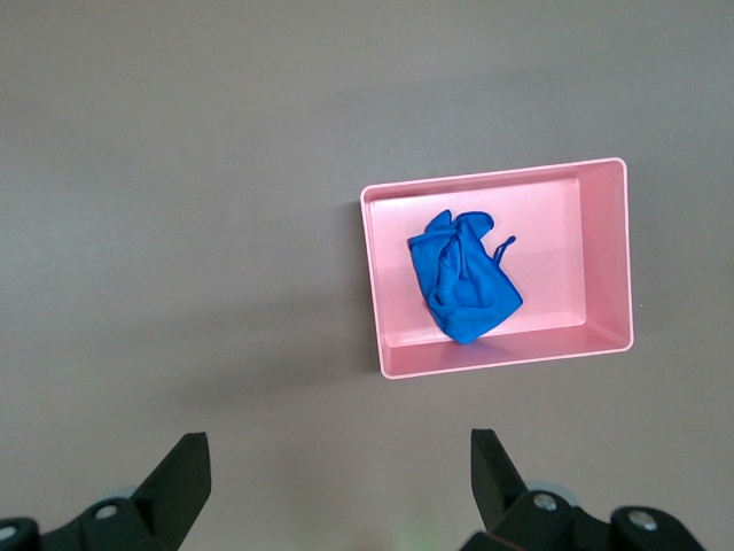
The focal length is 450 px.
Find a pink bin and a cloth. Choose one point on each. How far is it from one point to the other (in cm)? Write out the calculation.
Pink bin: pixel (574, 251), depth ≈ 63.8 cm
Cloth: pixel (461, 276), depth ≈ 62.0 cm
Difference across the image ≈ 17.0 cm
Depth difference = 63.8 − 62.0 = 1.8 cm
Straight-line distance = √(difference across the image² + depth difference²) = √(17.0² + 1.8²) = 17.1 cm
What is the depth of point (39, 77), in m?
0.600
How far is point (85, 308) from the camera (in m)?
0.644
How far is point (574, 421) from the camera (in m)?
0.673
